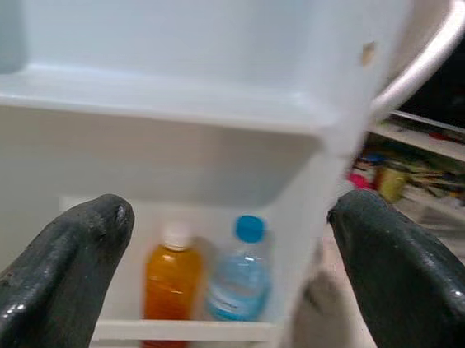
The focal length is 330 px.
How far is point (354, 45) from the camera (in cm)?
22.3
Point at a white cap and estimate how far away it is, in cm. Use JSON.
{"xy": [177, 238], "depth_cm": 31.2}
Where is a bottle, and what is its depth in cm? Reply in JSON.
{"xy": [240, 283], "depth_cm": 32.5}
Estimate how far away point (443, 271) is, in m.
0.06
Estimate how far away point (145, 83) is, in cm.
26.3
